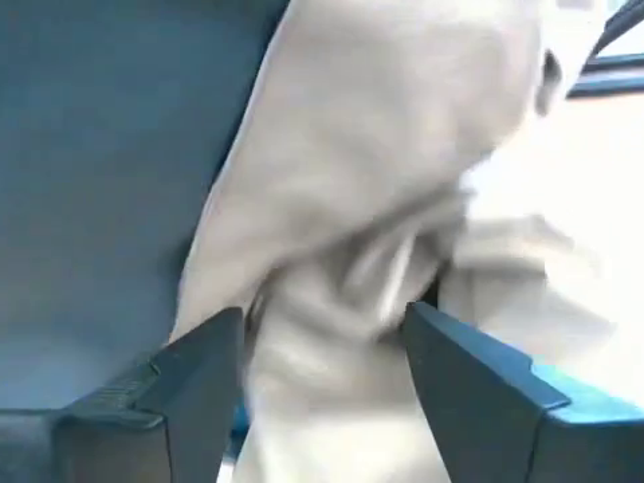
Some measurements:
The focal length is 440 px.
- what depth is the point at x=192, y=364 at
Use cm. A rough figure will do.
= 7
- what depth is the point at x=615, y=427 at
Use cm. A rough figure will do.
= 5
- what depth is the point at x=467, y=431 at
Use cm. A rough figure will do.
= 8
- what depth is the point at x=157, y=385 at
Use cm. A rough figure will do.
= 6
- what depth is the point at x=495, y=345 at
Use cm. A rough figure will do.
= 8
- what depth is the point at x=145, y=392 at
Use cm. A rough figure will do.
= 6
